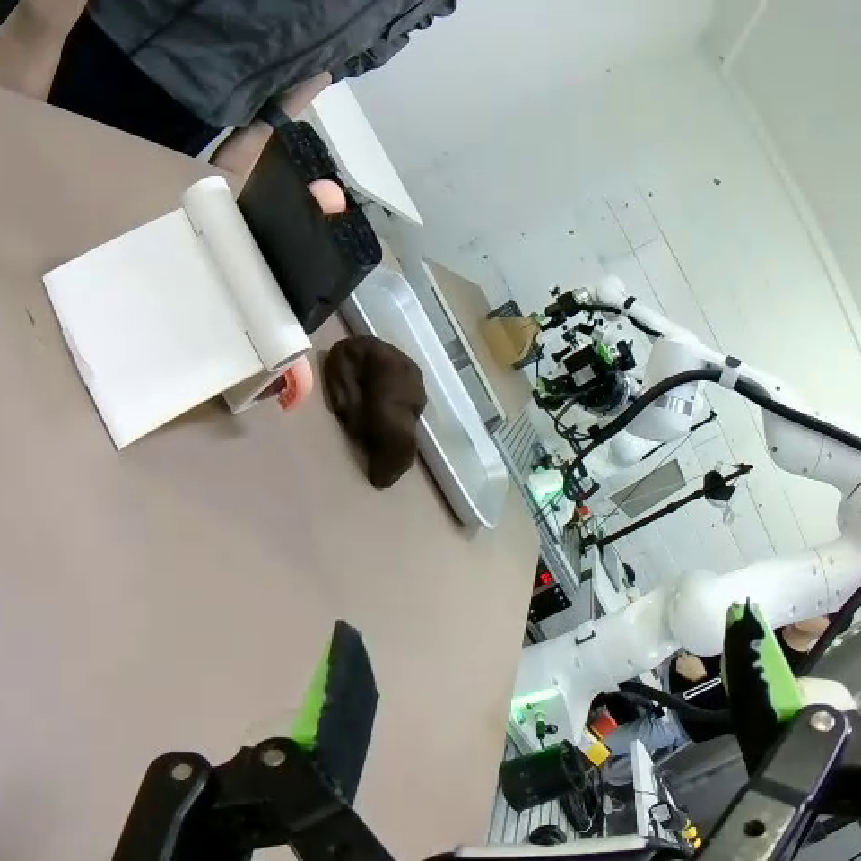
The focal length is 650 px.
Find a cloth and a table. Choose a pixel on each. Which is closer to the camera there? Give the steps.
Cloth: at (375, 406), depth ≈ 54.7 cm
Table: at (99, 574), depth ≈ 23.4 cm
Depths: 23.4 < 54.7
Closer: table
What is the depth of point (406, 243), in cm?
397.5
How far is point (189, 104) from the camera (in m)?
0.545
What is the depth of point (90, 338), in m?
0.272
